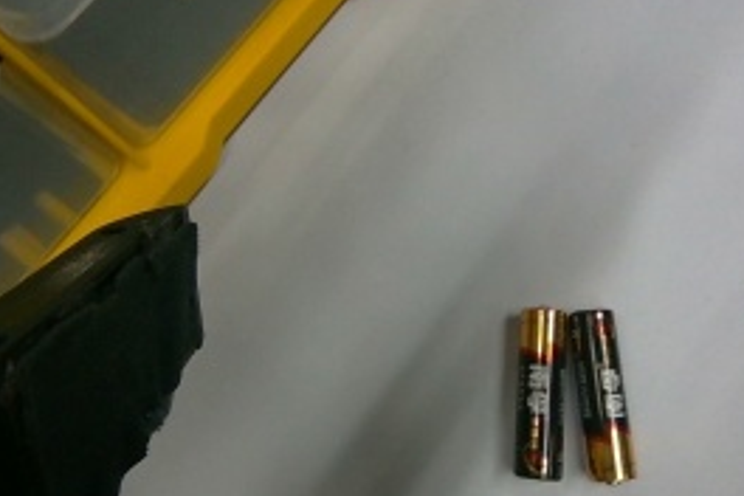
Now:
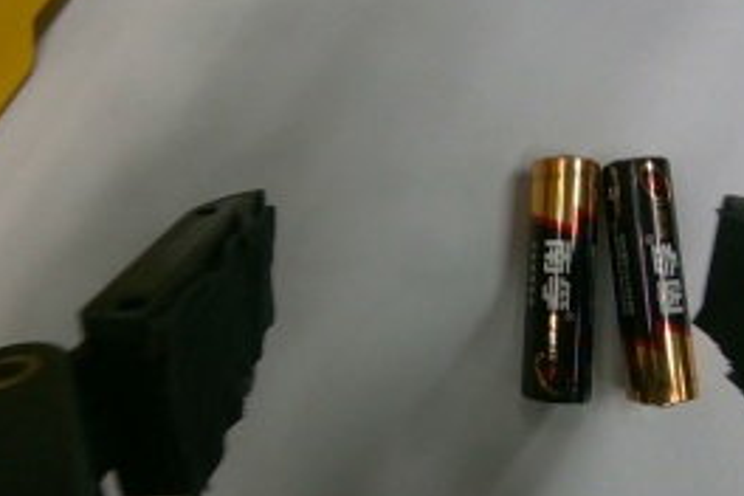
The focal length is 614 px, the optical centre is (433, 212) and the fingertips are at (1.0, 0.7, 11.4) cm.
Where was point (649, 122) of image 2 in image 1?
[600, 285]
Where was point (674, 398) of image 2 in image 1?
[619, 478]
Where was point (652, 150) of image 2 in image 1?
[602, 305]
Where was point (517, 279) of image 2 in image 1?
[510, 392]
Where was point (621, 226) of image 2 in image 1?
[581, 356]
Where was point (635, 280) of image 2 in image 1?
[591, 393]
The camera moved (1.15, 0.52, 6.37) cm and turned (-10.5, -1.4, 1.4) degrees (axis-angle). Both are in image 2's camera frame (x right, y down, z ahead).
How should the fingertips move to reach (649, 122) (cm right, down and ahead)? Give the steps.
Match in image 1: (600, 285)
Lens distortion: small
Without the rotation = (600, 285) rotated by (10.5, 1.4, -1.4) degrees = (616, 168)
Disparity in y = 168 − 122 = 46 px
Pixels from centre = 168 − 212 = -44 px
Depth = (focal length × move down − pixels from centre × move ahead) / disparity = (614 × 0.52 − (-44) × 6.37) / 46 = (319.28 − (-280.28)) / 46 = 599.56 / 46 = 13.0 cm
Right of the camera = (x − centre x) × depth / focal length = (649 − 433) × 13.0 / 614 = 4.6 cm
Down from the camera = (y − centre y) × depth / focal length = (122 − 212) × 13.0 / 614 = -1.9 cm
Offset = (right, down, depth) − fingertips = (4.6, -1.9, 13.0) − (1.0, 0.7, 11.4) = (3.6, -2.6, 1.6) cm
Between the fingers? no
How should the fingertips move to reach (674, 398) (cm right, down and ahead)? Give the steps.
Match in image 1: (619, 478)
Lens distortion: small
Without the rotation = (619, 478) rotated by (10.5, 1.4, -1.4) degrees = (629, 350)
Disparity in y = 350 − 398 = -48 px
Pixels from centre = 350 − 212 = 138 px
Depth = (focal length × move down − pixels from centre × move ahead) / disparity = (614 × 0.52 − 138 × 6.37) / (-48) = (319.28 − 879.06) / (-48) = -559.78 / (-48) = 11.7 cm
Right of the camera = (x − centre x) × depth / focal length = (674 − 433) × 11.7 / 614 = 4.6 cm
Down from the camera = (y − centre y) × depth / focal length = (398 − 212) × 11.7 / 614 = 3.5 cm
Offset = (right, down, depth) − fingertips = (4.6, 3.5, 11.7) − (1.0, 0.7, 11.4) = (3.6, 2.8, 0.3) cm
Between the fingers? no
